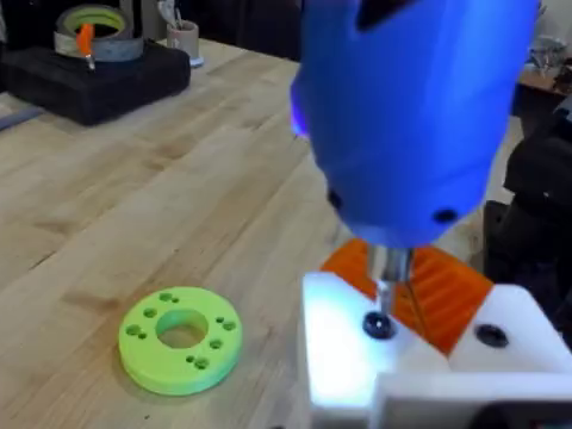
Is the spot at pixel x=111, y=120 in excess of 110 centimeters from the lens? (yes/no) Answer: no
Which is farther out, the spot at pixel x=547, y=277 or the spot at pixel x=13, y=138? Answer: spot at pixel x=13, y=138
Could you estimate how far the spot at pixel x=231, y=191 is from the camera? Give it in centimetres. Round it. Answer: 51
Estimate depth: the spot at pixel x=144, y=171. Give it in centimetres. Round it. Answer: 52
